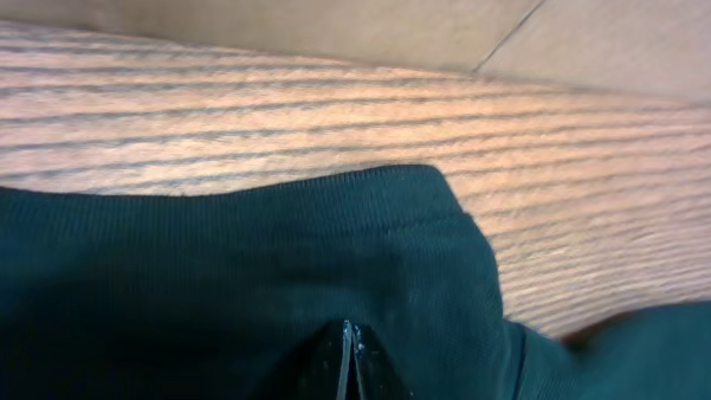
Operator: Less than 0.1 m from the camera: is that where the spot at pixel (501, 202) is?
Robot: nope
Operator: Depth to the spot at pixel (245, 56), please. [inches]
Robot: It's about 5.0 in away.
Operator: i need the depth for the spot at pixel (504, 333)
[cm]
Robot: 11.7 cm from the camera.
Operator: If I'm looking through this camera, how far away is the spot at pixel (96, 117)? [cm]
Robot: About 10.0 cm.
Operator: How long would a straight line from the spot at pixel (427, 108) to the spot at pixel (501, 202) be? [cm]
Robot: Looks like 4.6 cm.
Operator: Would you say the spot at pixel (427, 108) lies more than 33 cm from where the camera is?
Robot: nope
